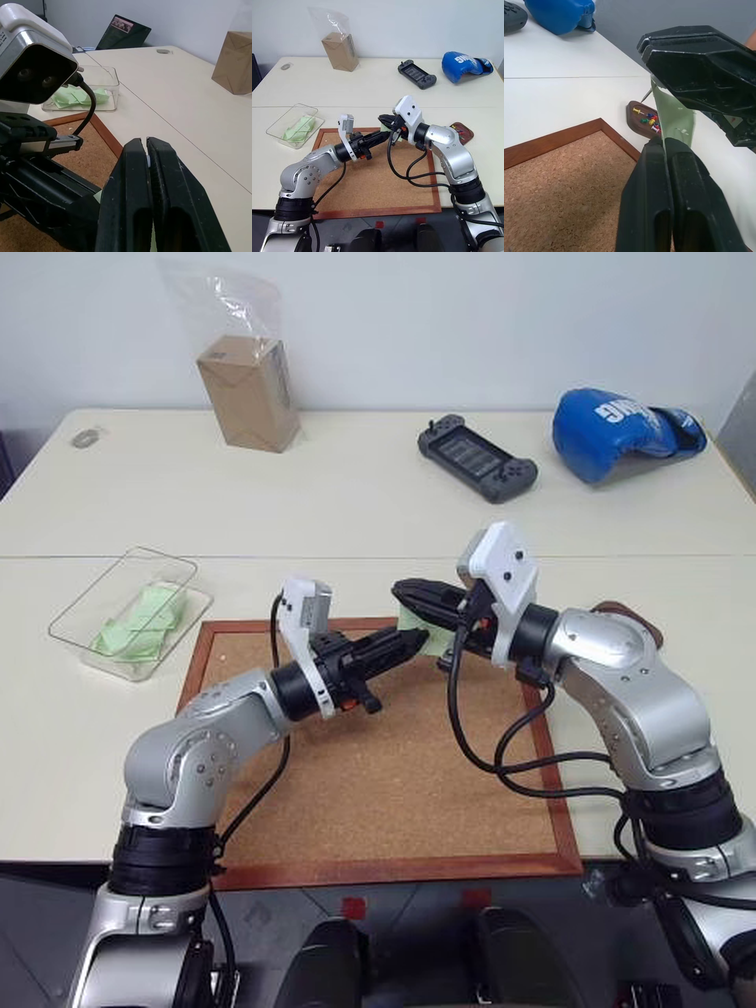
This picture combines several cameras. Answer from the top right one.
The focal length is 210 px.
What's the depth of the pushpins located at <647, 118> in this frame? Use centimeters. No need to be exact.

Its depth is about 37 centimeters.

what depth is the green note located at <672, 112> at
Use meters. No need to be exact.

Estimated at 0.12 meters.

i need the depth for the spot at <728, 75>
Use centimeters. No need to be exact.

The depth is 7 centimeters.

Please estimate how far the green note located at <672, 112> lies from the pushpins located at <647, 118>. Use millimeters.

Somewhere around 246 millimeters.

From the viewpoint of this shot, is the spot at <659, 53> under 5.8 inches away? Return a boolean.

True

